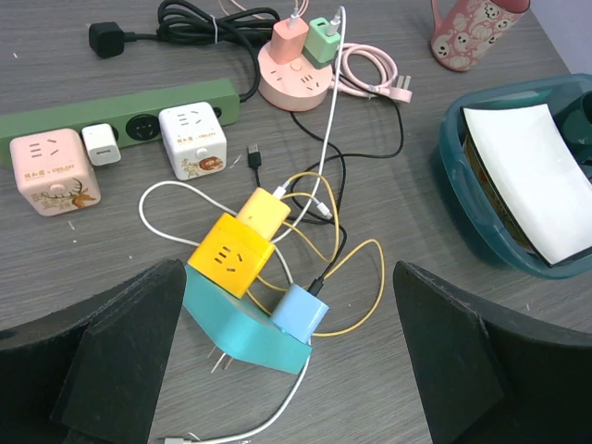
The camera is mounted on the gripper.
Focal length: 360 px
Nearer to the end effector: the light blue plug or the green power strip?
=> the light blue plug
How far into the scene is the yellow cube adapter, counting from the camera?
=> around 33.1cm
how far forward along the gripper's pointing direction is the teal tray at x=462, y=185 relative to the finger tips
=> around 21.8cm
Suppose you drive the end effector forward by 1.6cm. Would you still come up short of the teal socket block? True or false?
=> true
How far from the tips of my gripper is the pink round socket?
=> around 36.6cm
